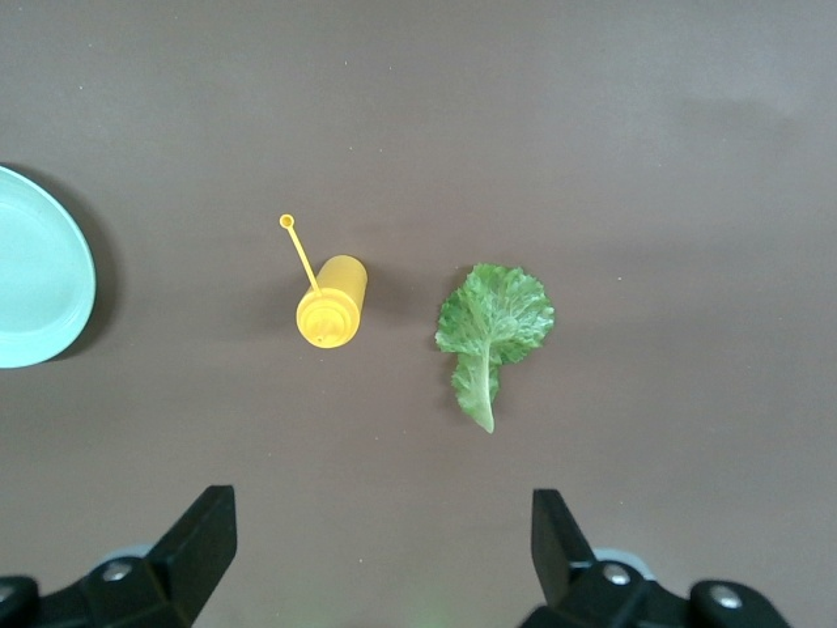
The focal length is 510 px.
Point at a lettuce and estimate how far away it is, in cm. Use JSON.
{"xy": [498, 317], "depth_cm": 51.3}
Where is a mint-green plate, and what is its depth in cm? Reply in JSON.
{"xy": [47, 274], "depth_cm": 49.0}
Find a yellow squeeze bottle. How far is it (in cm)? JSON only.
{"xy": [330, 308], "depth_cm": 36.6}
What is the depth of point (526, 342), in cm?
52.5
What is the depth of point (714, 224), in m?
0.52
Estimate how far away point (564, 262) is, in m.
0.52
